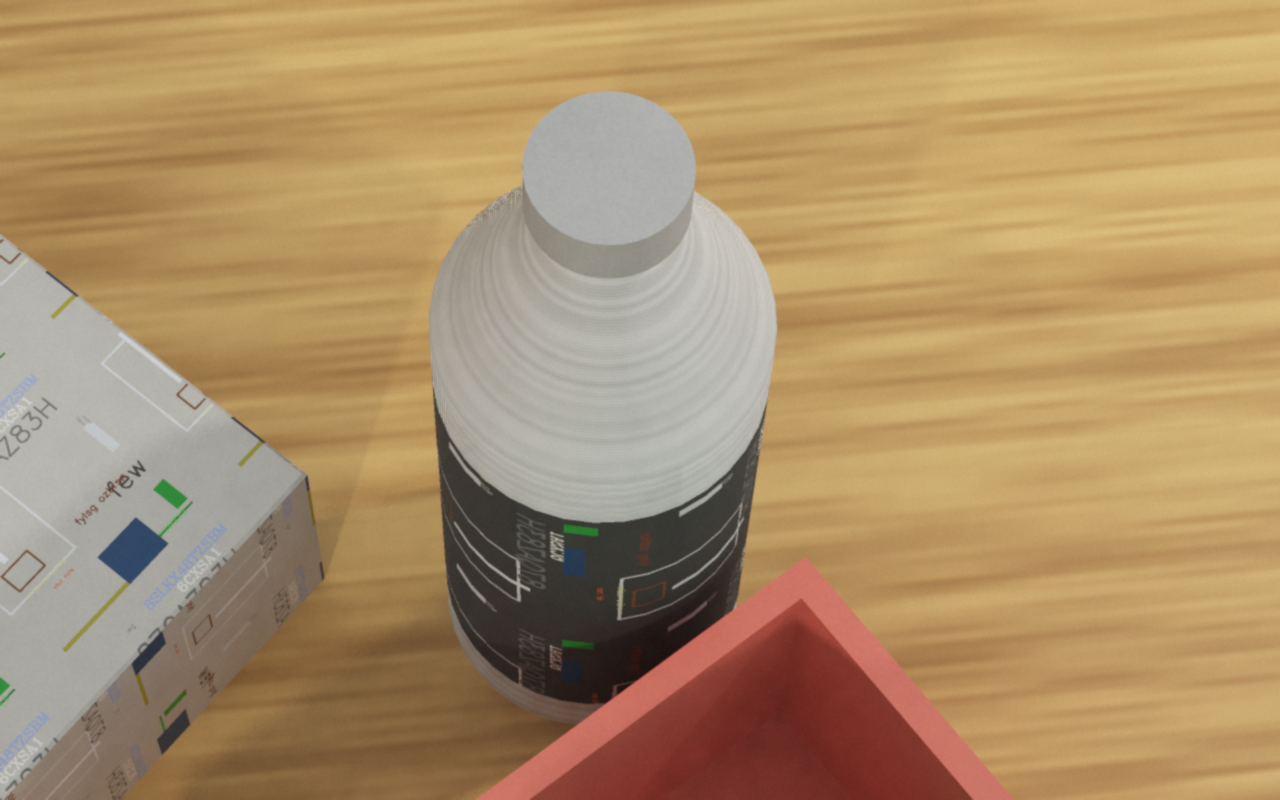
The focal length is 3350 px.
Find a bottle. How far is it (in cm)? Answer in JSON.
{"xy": [597, 409], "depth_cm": 60.9}
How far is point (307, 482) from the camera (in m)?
0.709
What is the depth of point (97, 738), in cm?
69.9
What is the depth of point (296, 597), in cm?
75.3
